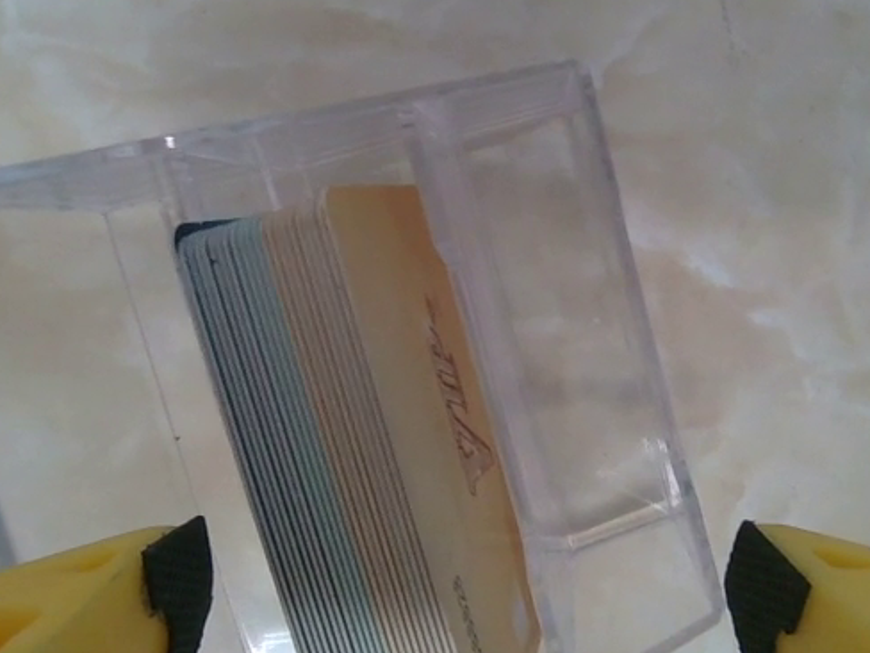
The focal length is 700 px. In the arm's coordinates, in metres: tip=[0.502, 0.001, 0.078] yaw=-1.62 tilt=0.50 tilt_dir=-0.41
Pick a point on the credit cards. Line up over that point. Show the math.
Credit cards: at (375, 466)
Spot straight below the gripper: (463, 554)
Offset right in the picture ≈ -0.012 m
Offset up in the picture ≈ 0.013 m
Picture right, in the arm's axes = (cos(yaw), sin(yaw)) = (cos(-1.62), sin(-1.62)) = (-0.049, -0.999)
Picture up, in the arm's axes = (-sin(yaw), cos(yaw)) = (0.999, -0.049)
Move = offset right * picture right + offset up * picture up = -0.012 * (-0.049, -0.999) + 0.013 * (0.999, -0.049) = (0.014, 0.011) m
Target = tip + move = (0.502, 0.001) + (0.014, 0.011) = (0.516, 0.012) m
Distance to move = sqrt(0.014^2 + 0.011^2) = 0.018 m
Already lined up (within 0.02 m)? 0.018 < 0.02, so yes
